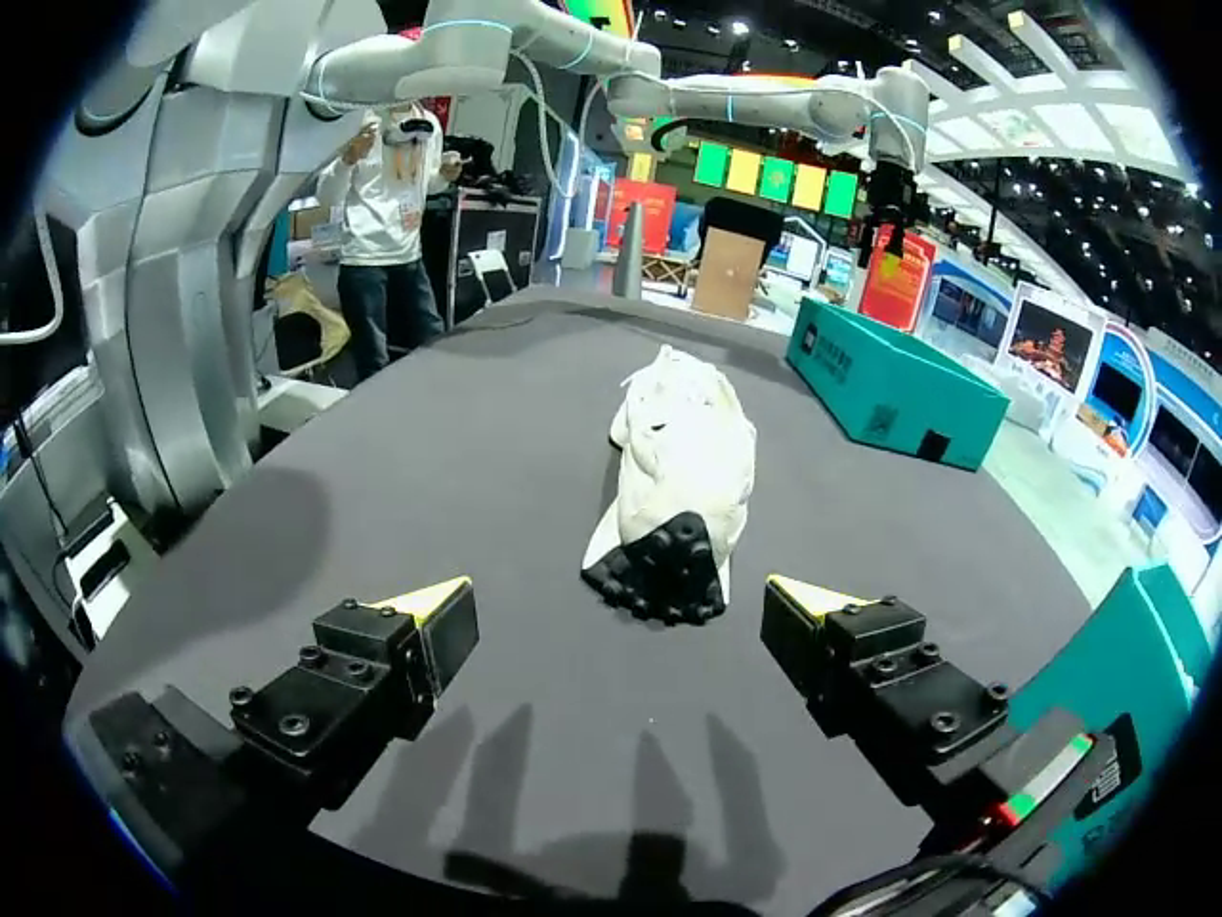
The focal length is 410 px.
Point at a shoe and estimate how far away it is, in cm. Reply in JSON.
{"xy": [669, 533], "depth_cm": 18.6}
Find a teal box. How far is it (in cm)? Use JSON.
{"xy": [898, 396], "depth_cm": 44.3}
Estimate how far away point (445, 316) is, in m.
1.99
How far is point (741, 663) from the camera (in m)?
0.20
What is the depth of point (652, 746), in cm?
15.0
